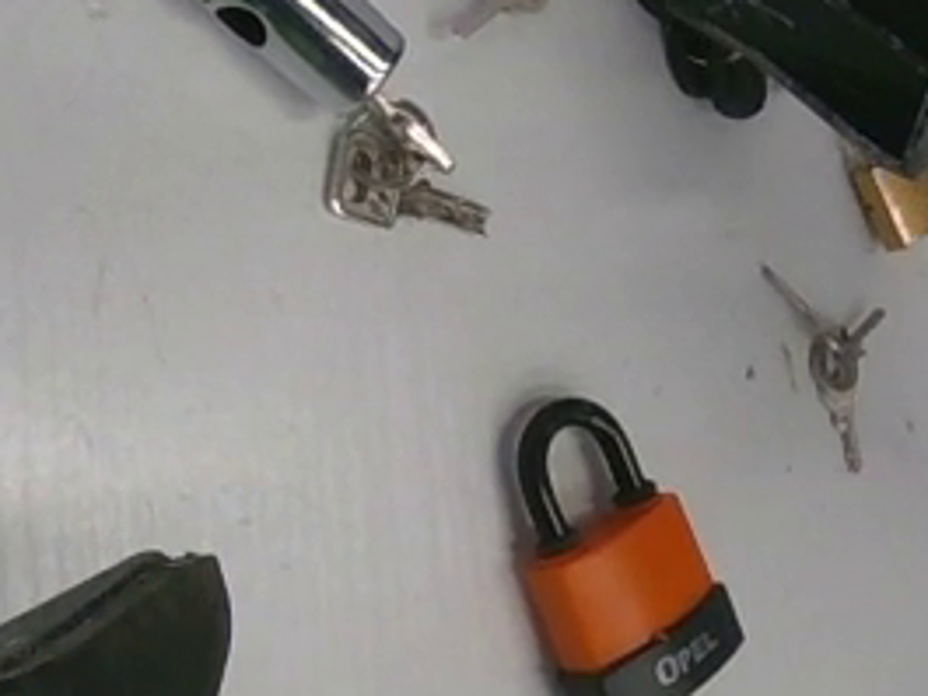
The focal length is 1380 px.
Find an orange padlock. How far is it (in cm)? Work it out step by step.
Location: (628, 603)
Endpoints: (529, 598), (689, 518)
Size in pixels = sqrt((689 - 529)^2 + (598 - 518)^2) = 179 px
Physical size ≈ 4.2 cm
Depth = focal length * physical size / size in pixels = 1380 * 4.2 / 179 = 32.4 cm
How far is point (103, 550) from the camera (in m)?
0.246
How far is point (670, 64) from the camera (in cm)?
34.9
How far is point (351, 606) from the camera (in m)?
0.281
